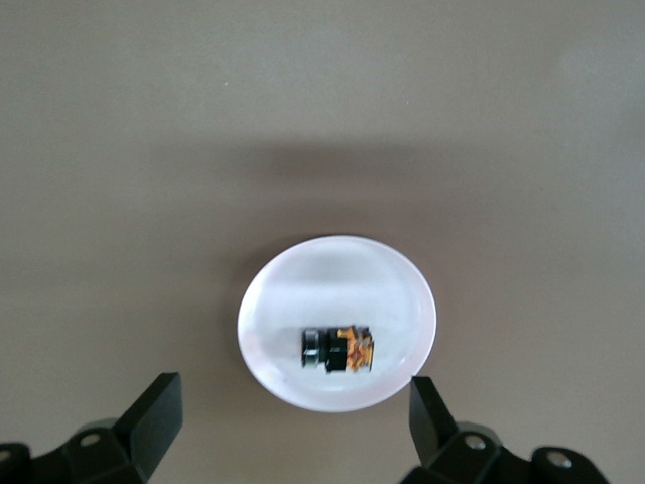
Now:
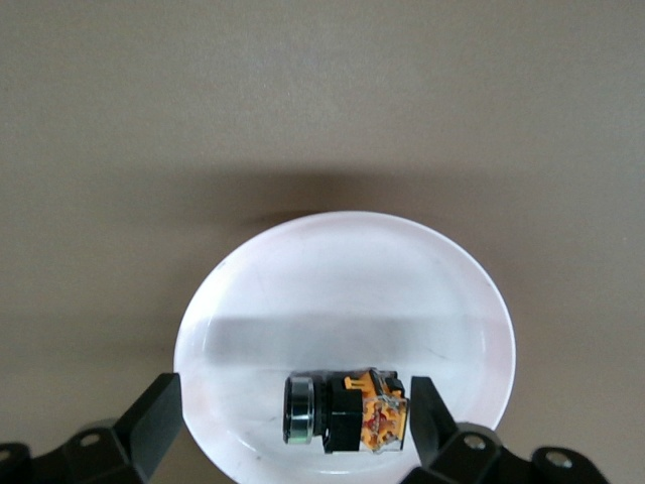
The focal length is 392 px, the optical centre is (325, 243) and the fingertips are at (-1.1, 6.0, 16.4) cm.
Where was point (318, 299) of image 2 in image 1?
[321, 284]
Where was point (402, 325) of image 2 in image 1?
[371, 298]
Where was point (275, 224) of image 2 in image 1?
[294, 241]
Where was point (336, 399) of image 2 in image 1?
[331, 343]
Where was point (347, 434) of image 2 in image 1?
[338, 362]
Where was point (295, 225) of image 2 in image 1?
[306, 243]
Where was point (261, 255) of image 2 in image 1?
[286, 260]
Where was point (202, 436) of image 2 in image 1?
[252, 365]
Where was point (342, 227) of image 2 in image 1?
[334, 243]
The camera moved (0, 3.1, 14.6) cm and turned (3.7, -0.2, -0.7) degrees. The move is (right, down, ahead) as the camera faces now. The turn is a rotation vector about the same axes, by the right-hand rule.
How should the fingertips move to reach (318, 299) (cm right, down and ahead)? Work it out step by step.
Same point in image 1: (321, 284)
Lens distortion: small
Corrected for the turn = (321, 284) rotated by (-3.7, 0.2, 0.7) degrees = (322, 310)
Disparity in y = 310 - 299 = 11 px
Pixels from centre = 310 - 243 = 67 px
Depth = (focal length × move down - pixels from centre × move ahead) / disparity = (392 × 3.1 - 67 × 14.6) / 11 = (1215.2 - 978.2) / 11 = 237 / 11 = 21.5 cm
Right of the camera = (x - centre x) × depth / focal length = (318 - 325) × 21.5 / 392 = -0.4 cm
Down from the camera = (y - centre y) × depth / focal length = (299 - 243) × 21.5 / 392 = 3.1 cm
From the fingertips = (right, down, depth) - fingertips = (-0.4, 3.1, 21.5) - (-1.1, 6.0, 16.4) = (0.7, -2.9, 5.1) cm
Would closing now pinch that exact spot? no
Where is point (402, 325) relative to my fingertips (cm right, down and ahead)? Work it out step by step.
Same point in image 1: (371, 298)
Lens distortion: small
Corrected for the turn = (371, 298) rotated by (-3.7, 0.2, 0.7) degrees = (372, 325)
Disparity in x = 372 - 402 = -30 px
Pixels from centre = 372 - 325 = 47 px
Depth = (focal length × move right - pixels from centre × move ahead) / disparity = (392 × 0 - 47 × 14.6) / (-30) = (0 - 686.2) / (-30) = -686.2 / (-30) = 22.9 cm
Right of the camera = (x - centre x) × depth / focal length = (402 - 325) × 22.9 / 392 = 4.5 cm
Down from the camera = (y - centre y) × depth / focal length = (325 - 243) × 22.9 / 392 = 4.8 cm
From the fingertips = (right, down, depth) - fingertips = (4.5, 4.8, 22.9) - (-1.1, 6.0, 16.4) = (5.6, -1.2, 6.5) cm
Would closing now pinch that exact spot? no
